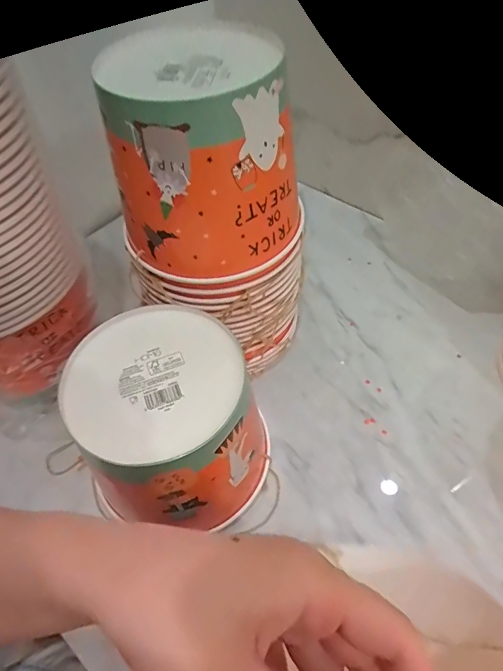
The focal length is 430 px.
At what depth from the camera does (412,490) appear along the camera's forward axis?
391 millimetres

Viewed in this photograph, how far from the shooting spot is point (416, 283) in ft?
1.76

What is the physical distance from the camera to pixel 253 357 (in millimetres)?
440

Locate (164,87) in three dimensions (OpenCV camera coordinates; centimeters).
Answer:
(-5.8, -16.6, 28.6)

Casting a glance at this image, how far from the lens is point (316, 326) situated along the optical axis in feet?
1.64

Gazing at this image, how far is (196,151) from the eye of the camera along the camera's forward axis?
0.886 ft

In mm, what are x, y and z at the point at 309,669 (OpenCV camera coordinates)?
(25, 144, 184)

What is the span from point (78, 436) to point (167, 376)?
0.234 ft

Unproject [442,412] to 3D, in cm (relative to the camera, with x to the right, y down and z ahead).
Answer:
(19.6, 7.9, 43.9)

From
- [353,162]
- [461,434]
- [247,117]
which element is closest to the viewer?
[247,117]

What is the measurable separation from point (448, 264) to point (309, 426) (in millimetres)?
252

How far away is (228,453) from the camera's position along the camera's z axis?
30.2 centimetres

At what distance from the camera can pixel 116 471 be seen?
0.28 meters

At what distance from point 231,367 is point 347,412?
0.612ft

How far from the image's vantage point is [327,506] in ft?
1.27

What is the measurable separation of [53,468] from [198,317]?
0.23 meters

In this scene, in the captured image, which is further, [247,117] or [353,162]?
[353,162]

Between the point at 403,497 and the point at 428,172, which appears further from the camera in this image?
the point at 428,172

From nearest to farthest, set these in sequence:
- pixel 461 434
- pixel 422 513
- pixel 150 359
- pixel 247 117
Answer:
1. pixel 247 117
2. pixel 150 359
3. pixel 422 513
4. pixel 461 434

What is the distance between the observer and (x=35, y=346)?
0.38 m

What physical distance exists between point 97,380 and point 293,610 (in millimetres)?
207

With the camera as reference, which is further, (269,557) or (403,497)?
(403,497)

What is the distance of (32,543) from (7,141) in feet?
0.79
